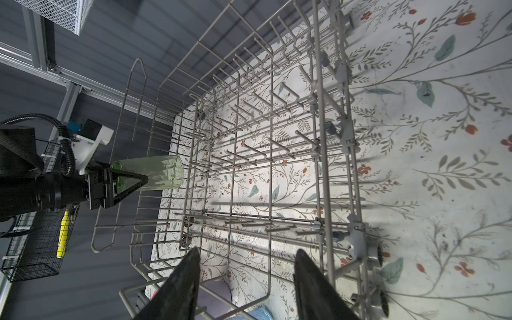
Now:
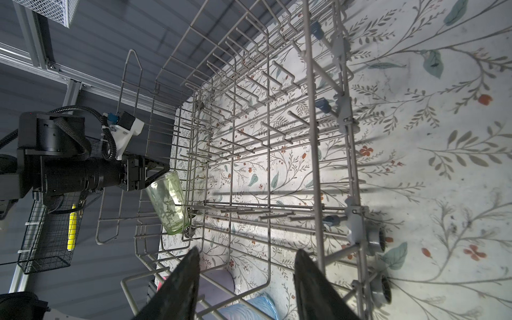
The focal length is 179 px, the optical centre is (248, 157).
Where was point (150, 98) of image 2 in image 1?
[151, 105]
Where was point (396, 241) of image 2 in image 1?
[393, 256]
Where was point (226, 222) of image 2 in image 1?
[225, 232]
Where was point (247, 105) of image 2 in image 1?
[250, 118]
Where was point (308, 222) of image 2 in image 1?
[308, 235]
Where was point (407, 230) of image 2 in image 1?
[403, 246]
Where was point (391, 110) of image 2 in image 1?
[388, 132]
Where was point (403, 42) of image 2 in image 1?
[398, 71]
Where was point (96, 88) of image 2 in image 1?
[96, 92]
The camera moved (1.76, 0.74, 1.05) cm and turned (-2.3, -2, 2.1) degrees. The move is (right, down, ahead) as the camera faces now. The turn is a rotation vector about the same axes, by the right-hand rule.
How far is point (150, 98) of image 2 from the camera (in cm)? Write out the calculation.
Same point in image 1: (151, 105)
Lens distortion: small
Without the rotation = (151, 105) rotated by (2.3, 2, -2.1) degrees = (156, 102)
Disparity in x = 156 - 150 = 6 px, too small to triangulate
Depth by eye ≈ 83.4 cm
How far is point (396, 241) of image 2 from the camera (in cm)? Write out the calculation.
Same point in image 1: (393, 256)
Lens distortion: small, but non-square pixels can throw off triangulation
Depth by eye ≈ 20.3 cm
